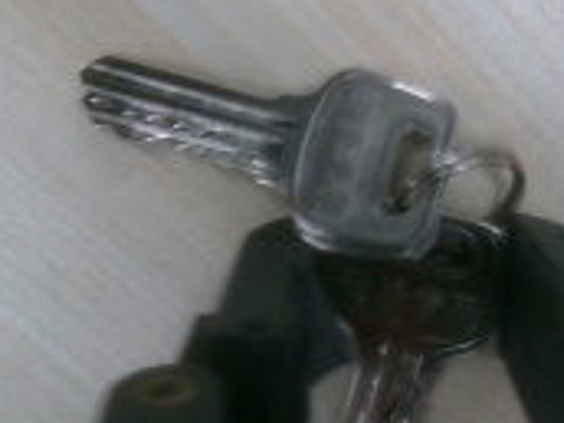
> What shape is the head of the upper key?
A square with rounded corners
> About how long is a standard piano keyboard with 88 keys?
A standard 88-key piano keyboard is about 1.2 metres long.
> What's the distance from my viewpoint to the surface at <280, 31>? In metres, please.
0.094
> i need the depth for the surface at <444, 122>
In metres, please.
0.093
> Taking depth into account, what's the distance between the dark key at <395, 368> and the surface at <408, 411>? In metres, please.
0.007
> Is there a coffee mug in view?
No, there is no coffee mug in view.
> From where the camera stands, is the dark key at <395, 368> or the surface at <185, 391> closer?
surface at <185, 391>
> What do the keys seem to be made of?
Silvery metal
